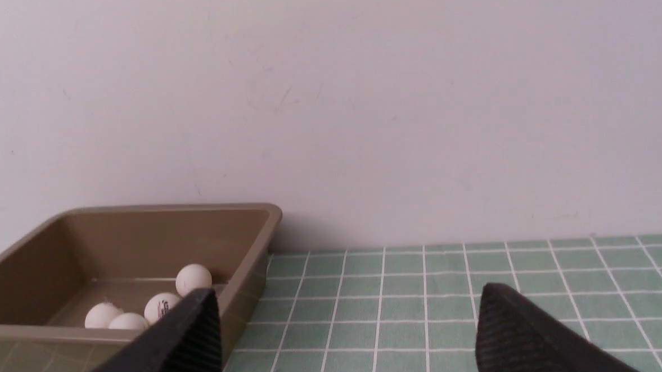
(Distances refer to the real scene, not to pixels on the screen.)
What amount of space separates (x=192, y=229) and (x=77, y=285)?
0.18 metres

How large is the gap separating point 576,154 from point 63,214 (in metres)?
0.61

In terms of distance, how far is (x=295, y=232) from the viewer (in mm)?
659

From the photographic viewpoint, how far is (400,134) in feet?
1.89

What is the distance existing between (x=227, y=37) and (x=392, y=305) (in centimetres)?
33.7

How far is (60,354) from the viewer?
0.45 m

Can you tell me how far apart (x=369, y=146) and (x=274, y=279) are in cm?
19.9

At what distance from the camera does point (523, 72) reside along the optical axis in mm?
529

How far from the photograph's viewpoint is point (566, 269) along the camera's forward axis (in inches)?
22.13

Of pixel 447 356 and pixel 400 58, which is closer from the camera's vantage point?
pixel 447 356

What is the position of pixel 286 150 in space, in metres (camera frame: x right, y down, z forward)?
(-0.053, -0.042, 0.604)

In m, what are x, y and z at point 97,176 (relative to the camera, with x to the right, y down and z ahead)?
(-0.298, -0.013, 0.654)

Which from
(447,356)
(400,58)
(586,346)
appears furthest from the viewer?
(400,58)

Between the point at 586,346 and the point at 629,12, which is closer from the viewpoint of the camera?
the point at 586,346

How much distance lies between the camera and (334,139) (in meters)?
0.59

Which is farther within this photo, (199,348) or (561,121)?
(561,121)

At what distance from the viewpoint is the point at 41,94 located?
1.996ft

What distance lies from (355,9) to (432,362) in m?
0.35

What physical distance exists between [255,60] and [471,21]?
8.96 inches

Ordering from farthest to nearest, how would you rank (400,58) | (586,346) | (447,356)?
(400,58) > (447,356) > (586,346)

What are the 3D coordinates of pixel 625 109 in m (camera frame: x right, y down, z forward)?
(0.306, -0.080, 0.535)

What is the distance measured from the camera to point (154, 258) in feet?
2.10

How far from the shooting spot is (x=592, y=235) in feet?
2.00
